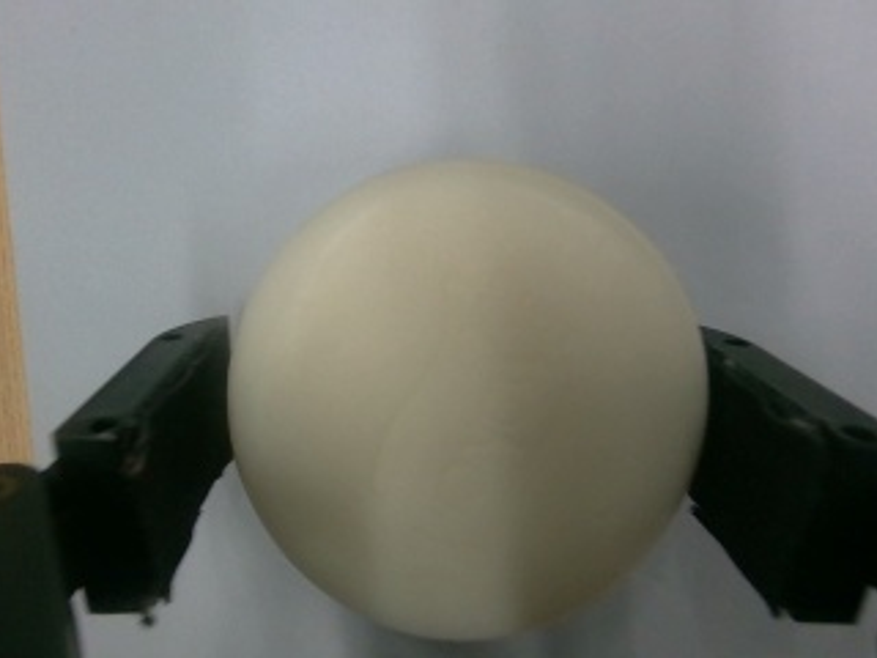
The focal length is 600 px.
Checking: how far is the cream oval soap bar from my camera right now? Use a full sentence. In this image, the depth of the cream oval soap bar is roughly 6.4cm.
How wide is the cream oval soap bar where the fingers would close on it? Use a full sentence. To fit around the cream oval soap bar, the fingers should spread 5.6cm.
